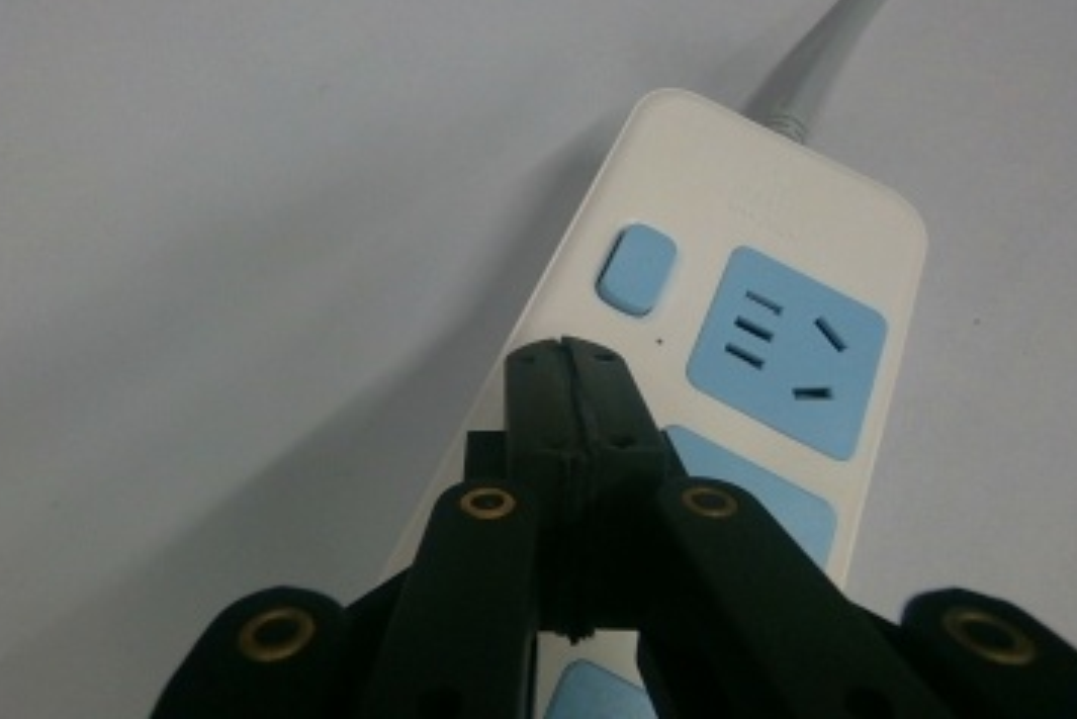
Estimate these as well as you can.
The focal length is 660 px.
Would the blue switch at pixel 638,268 go between two walls 0.9 inches apart?
Answer:
yes
depth from camera for the blue switch at pixel 638,268
[inches] No need to be exact. Digits only.
Answer:
5
